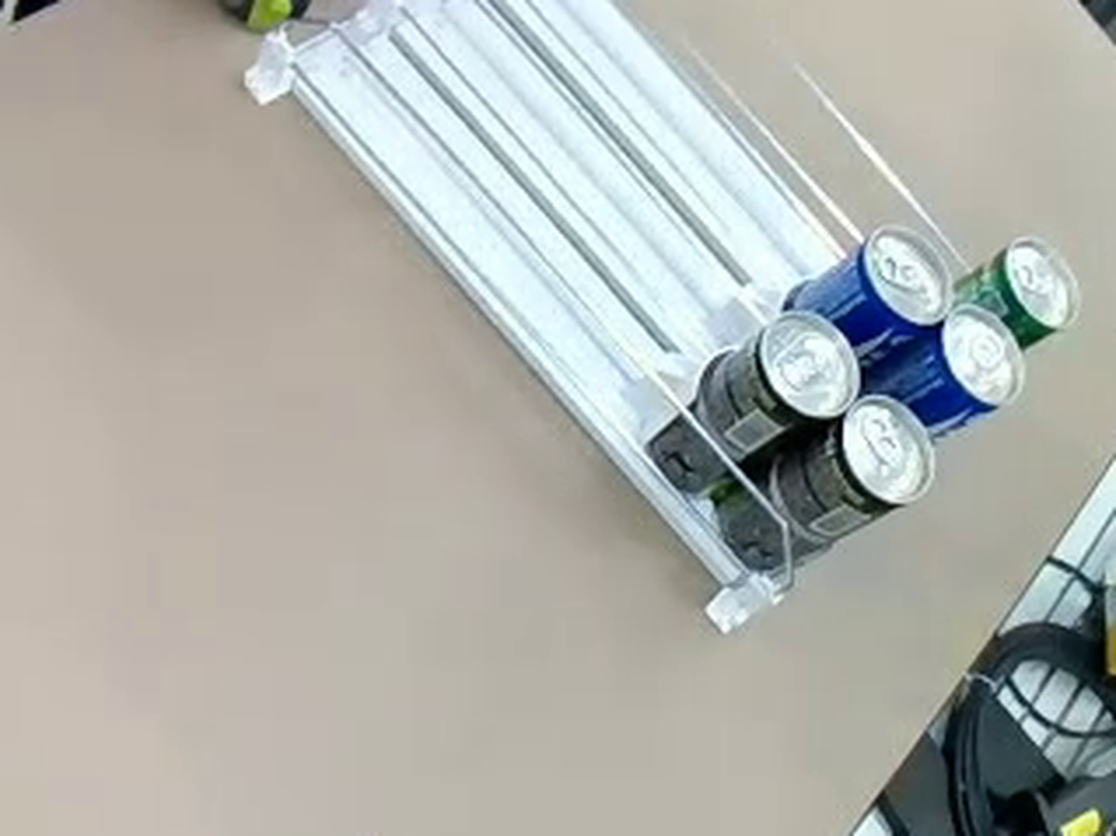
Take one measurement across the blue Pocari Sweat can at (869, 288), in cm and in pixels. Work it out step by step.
Physical size ≈ 4.6 cm
Endpoints: (848, 258), (906, 338)
Size in pixels = √((906 - 848)² + (338 - 258)²) = 99 px
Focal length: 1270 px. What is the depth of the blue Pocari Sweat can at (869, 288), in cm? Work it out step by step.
Distance = focal length · physical size / size in pixels = 1270 · 4.6 / 99 = 59.0 cm
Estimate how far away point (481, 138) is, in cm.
65.8
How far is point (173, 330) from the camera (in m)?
0.550
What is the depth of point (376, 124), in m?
0.628
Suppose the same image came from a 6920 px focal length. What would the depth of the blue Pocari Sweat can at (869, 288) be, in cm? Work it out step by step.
Distance = focal length · physical size / size in pixels = 6920 · 4.6 / 99 = 321.5 cm
